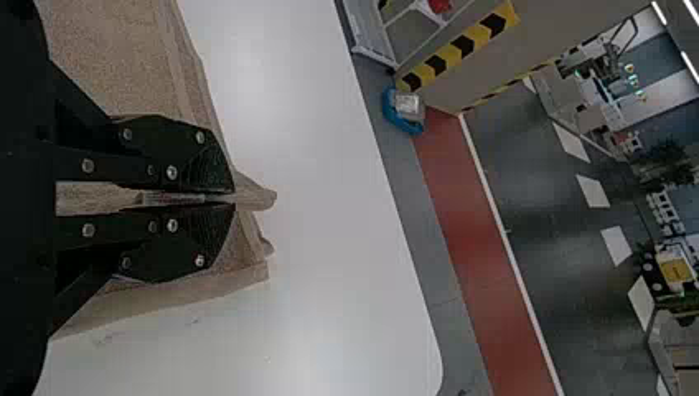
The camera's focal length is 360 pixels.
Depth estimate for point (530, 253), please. 10.0 feet
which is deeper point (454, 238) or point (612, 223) point (612, 223)
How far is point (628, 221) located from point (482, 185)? 24.1 feet
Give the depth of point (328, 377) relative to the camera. 1.0 feet
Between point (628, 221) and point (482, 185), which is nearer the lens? point (482, 185)
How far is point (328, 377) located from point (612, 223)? 25.5 feet
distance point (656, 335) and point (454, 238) 16.2 feet
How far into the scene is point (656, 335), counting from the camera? 16.5 feet
